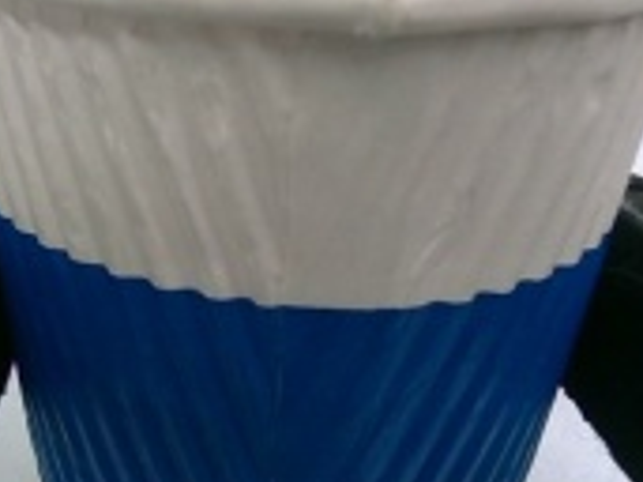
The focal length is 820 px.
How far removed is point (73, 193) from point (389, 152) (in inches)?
0.97

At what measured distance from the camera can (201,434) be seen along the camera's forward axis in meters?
0.069

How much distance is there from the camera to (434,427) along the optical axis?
0.235 feet

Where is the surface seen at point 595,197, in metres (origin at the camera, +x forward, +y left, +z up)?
(0.071, -0.022, 0.003)

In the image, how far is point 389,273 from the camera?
6.1cm

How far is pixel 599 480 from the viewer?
6.33 inches

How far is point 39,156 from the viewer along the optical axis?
6.3 centimetres

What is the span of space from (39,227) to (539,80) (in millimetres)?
40

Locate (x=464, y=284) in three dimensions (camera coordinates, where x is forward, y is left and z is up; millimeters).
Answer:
(64, -11, -3)

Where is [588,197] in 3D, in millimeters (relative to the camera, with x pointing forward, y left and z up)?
(69, -21, 3)

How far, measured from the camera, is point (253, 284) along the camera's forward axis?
0.201 ft

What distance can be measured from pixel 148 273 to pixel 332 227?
0.015 meters

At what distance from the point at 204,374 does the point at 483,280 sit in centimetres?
2.3

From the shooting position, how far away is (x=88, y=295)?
2.62 inches

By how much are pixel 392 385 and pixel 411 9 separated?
3.0 cm

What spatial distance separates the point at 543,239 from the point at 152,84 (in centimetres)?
3.3

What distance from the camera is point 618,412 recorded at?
0.311 feet

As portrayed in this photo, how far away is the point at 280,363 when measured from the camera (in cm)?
6.4
